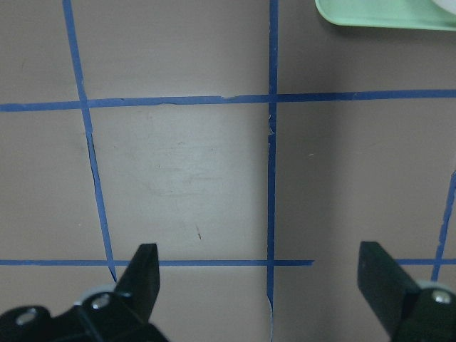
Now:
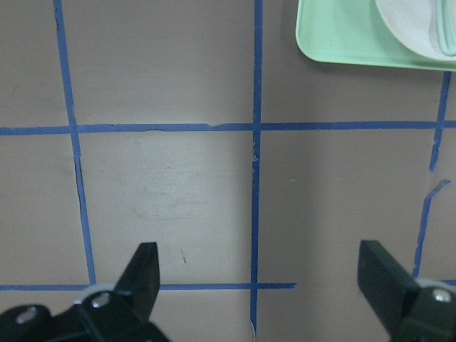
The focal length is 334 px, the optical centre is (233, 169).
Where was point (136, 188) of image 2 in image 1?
[149, 164]
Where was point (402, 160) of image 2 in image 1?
[430, 132]
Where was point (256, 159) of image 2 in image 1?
[272, 132]
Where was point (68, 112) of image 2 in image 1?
[78, 86]
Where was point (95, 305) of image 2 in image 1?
on the gripper
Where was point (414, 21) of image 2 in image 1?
out of view
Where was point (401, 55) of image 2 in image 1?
[432, 16]
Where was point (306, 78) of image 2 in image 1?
[325, 44]
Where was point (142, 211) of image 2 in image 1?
[156, 188]
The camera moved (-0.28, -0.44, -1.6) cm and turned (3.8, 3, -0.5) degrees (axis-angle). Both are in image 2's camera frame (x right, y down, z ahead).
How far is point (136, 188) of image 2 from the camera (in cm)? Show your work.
Same point in image 1: (149, 164)
Lens distortion: small
Without the rotation = (149, 164) rotated by (-3.8, -3, 0.5) degrees = (130, 185)
Parallax in x = 130 - 136 = -6 px, too small to triangulate
Depth by eye ≈ 45.4 cm
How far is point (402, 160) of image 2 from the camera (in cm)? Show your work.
Same point in image 1: (430, 132)
Lens distortion: small
Without the rotation = (430, 132) rotated by (-3.8, -3, 0.5) degrees = (406, 157)
Parallax in x = 406 - 402 = 4 px, too small to triangulate
Depth by eye ≈ 44.8 cm
